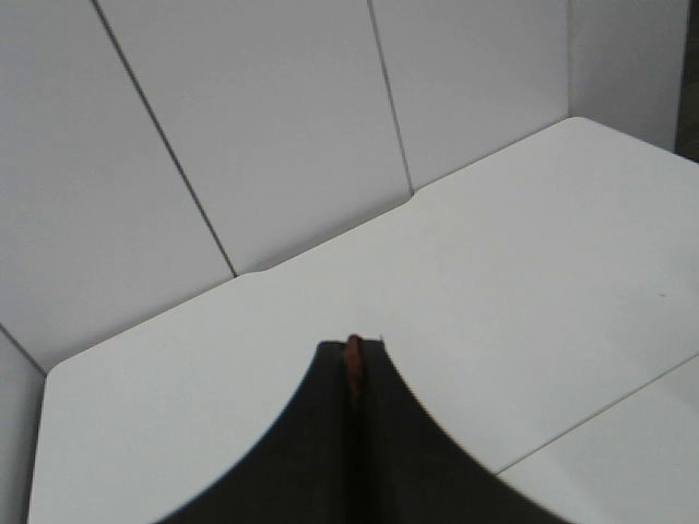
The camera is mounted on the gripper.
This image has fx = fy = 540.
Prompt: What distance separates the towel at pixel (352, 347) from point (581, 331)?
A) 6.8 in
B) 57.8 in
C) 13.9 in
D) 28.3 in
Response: D) 28.3 in

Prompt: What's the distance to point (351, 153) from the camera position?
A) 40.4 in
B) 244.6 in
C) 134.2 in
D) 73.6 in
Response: A) 40.4 in

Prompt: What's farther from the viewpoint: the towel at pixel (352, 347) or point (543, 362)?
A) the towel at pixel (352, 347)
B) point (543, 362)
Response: B) point (543, 362)

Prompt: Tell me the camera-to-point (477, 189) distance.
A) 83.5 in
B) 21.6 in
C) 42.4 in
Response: C) 42.4 in

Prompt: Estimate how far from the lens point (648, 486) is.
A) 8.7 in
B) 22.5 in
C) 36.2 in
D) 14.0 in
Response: B) 22.5 in

